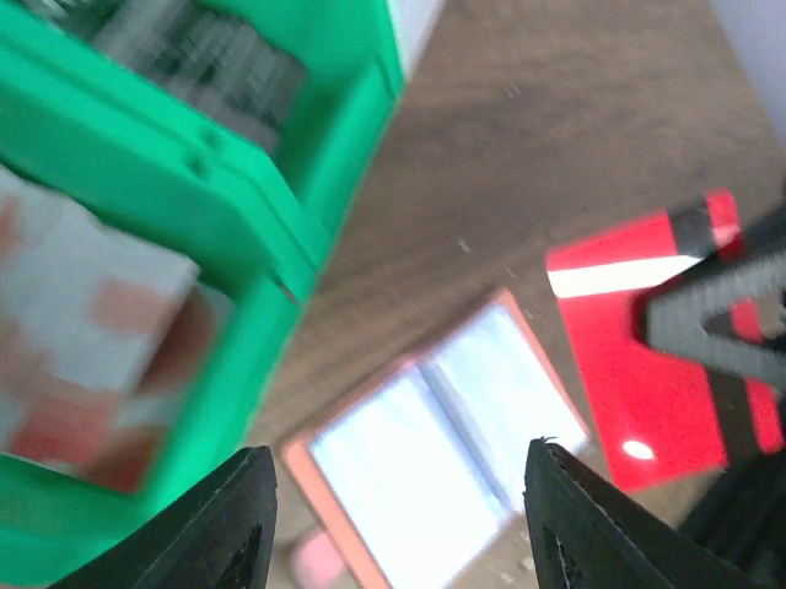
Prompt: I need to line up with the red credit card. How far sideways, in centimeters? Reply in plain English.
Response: It's 8.4 cm right.

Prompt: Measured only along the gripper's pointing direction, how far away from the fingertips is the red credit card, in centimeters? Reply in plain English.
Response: It's 4.7 cm.

